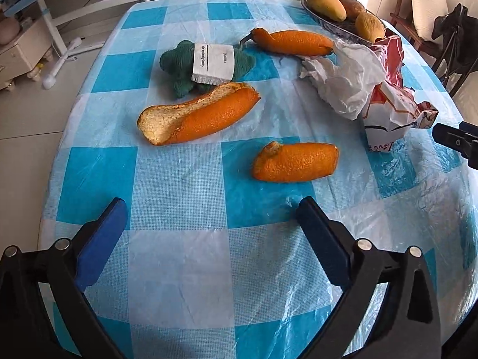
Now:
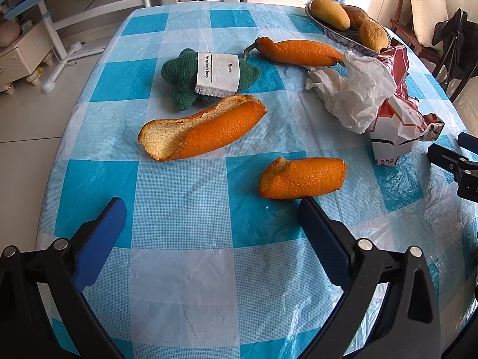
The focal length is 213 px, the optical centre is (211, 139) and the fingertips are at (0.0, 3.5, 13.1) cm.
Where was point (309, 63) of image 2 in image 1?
[304, 53]
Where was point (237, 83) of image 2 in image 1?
[232, 71]
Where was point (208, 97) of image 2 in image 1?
[204, 85]
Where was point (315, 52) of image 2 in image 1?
[309, 41]
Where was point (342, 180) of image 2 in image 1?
[335, 165]
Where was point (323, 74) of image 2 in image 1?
[317, 63]
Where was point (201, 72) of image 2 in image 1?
[197, 62]
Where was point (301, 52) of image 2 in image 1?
[295, 41]
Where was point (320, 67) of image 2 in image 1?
[314, 56]
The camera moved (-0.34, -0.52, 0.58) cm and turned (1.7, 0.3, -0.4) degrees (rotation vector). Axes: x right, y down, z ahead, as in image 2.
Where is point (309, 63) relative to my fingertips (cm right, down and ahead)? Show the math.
Match in image 1: (304, 53)
Lens distortion: too large to triangulate
Depth ≈ 16.9 cm
Right of the camera ≈ 8.8 cm
Down from the camera ≈ -6.9 cm
From the fingertips = (right, down, depth) - fingertips = (8.8, -6.9, 16.9) - (0.0, 3.5, 13.1) = (8.8, -10.4, 3.8) cm
If I closed now, would that point be between the fingertips? no
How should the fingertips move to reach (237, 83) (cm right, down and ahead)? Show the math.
Match in image 1: (232, 71)
Lens distortion: small
Without the rotation = (232, 71) rotated by (-1.7, -0.3, 0.4) degrees = (231, 78)
Shift in x = 231 - 237 = -6 px, too small to triangulate
Depth ≈ 14.4 cm
Right of the camera = (x - centre x) × depth / focal length = (237 - 211) × 14.4 / 213 = 1.8 cm
Down from the camera = (y - centre y) × depth / focal length = (83 - 139) × 14.4 / 213 = -3.8 cm
From the fingertips = (right, down, depth) - fingertips = (1.8, -3.8, 14.4) - (0.0, 3.5, 13.1) = (1.8, -7.3, 1.3) cm
If I closed now, would that point be between the fingertips? no
